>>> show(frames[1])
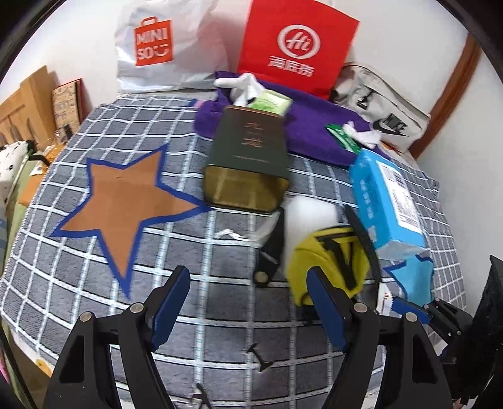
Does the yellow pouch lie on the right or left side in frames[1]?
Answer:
right
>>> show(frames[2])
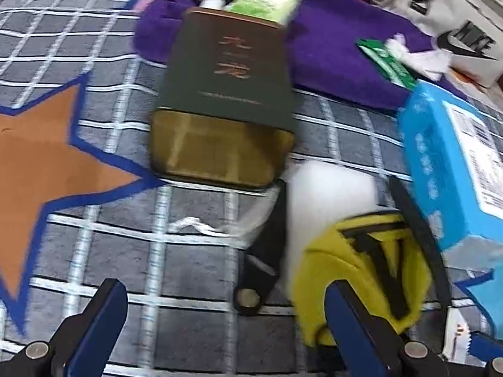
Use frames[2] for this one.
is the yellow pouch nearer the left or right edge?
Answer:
right
